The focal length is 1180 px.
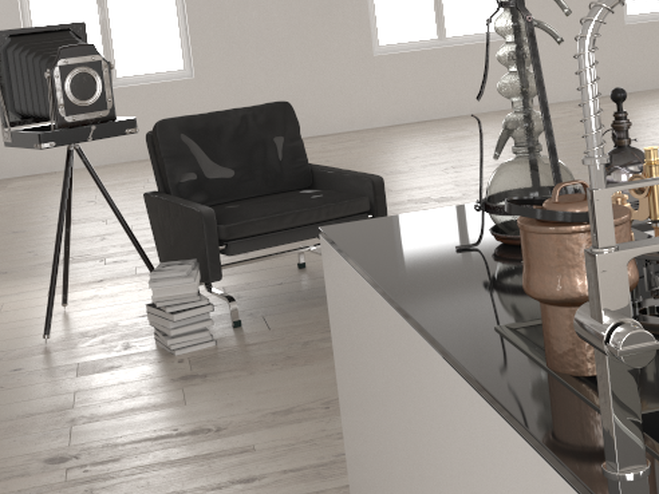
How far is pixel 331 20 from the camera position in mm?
13263

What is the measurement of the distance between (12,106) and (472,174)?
4272 mm

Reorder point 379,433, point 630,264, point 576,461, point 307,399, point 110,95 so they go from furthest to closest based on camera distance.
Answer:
1. point 110,95
2. point 307,399
3. point 379,433
4. point 630,264
5. point 576,461

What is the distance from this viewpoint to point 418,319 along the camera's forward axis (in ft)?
7.15

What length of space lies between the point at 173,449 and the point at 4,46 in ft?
8.78

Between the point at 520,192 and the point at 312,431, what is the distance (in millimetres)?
1898

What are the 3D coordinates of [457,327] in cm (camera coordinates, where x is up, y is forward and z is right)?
(-14, 209, 22)

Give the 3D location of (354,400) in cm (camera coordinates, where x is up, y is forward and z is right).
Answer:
(-38, 301, 6)

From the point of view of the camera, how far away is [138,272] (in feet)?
23.8

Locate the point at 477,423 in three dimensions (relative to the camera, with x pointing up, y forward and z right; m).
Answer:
(-0.27, 1.85, 0.23)

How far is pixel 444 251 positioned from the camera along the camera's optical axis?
2700 millimetres

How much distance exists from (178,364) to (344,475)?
5.25 ft

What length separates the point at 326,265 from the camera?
10.3ft

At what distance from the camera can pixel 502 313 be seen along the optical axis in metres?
2.14

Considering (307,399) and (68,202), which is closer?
(307,399)

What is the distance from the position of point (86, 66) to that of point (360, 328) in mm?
3456

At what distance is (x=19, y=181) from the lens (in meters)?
12.5

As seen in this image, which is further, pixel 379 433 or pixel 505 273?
pixel 379 433

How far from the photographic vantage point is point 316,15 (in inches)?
521

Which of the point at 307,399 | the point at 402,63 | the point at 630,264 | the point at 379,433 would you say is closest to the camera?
the point at 630,264

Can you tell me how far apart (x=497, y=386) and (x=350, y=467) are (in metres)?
1.54

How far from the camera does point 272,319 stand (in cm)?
580

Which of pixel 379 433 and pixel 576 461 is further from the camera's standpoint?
pixel 379 433
